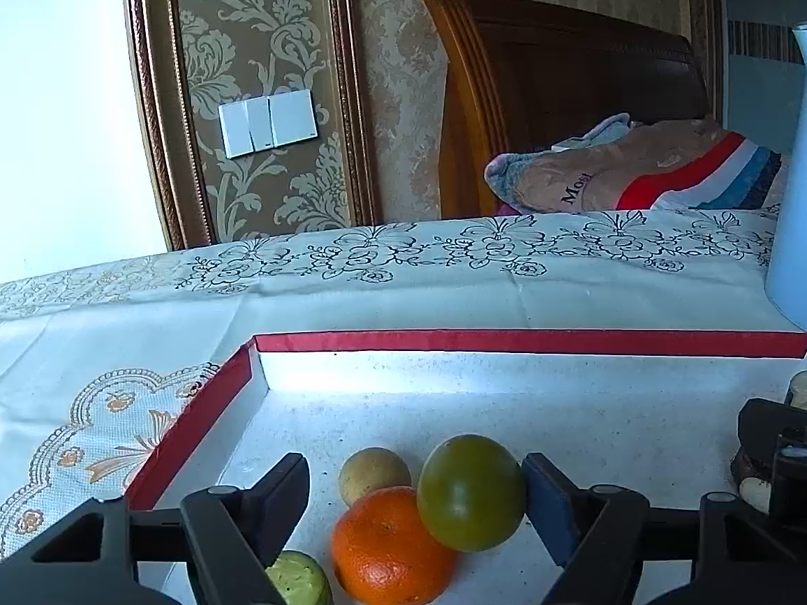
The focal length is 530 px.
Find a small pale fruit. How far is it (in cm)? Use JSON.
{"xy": [368, 470], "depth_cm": 19.6}
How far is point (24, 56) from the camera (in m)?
0.52
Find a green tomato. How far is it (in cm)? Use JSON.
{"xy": [469, 486], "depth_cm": 12.9}
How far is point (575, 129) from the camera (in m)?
1.28
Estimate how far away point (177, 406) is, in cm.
28.3
